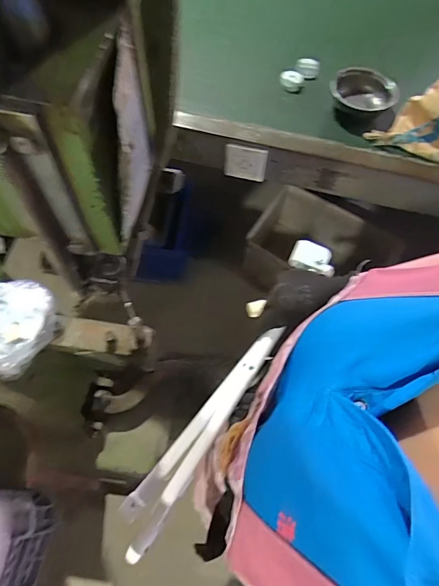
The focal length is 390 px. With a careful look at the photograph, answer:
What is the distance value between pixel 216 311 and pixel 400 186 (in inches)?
42.46

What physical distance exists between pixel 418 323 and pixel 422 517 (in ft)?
0.40

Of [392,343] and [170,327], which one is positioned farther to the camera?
[170,327]

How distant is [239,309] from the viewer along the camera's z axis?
5.846ft

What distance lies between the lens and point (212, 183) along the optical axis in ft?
5.62

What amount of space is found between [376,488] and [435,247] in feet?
5.26

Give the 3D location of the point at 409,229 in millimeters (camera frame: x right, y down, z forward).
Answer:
(741, -246, 1521)

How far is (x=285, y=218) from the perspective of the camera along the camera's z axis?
5.689ft

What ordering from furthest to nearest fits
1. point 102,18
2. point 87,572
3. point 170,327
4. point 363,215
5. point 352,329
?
1. point 170,327
2. point 363,215
3. point 87,572
4. point 352,329
5. point 102,18

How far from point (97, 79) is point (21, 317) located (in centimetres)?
49.1

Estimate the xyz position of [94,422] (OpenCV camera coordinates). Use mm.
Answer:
(-401, 414, 1245)

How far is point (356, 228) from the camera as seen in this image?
1.63 m

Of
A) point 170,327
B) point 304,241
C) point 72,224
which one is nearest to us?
point 72,224

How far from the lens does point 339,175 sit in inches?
33.67

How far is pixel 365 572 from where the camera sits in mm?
184

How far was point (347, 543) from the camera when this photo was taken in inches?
7.67

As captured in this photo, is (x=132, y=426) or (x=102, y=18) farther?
(x=132, y=426)

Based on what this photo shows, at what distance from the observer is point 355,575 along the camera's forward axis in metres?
0.19

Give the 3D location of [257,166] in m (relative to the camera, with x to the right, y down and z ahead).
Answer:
(0.086, -0.286, 0.882)

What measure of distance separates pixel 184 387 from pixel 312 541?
116.2 centimetres

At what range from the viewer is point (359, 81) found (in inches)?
34.88

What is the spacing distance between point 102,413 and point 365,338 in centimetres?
115.9

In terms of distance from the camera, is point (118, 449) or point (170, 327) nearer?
point (118, 449)
